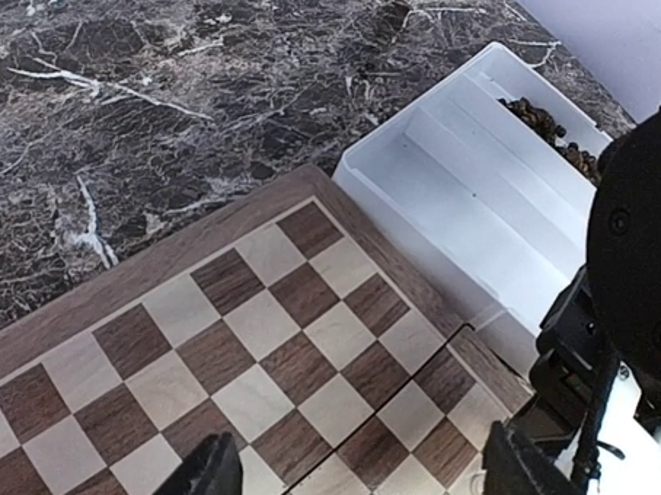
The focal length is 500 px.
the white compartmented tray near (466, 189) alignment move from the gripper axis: 88 mm to the right, 72 mm down
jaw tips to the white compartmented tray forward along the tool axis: 298 mm
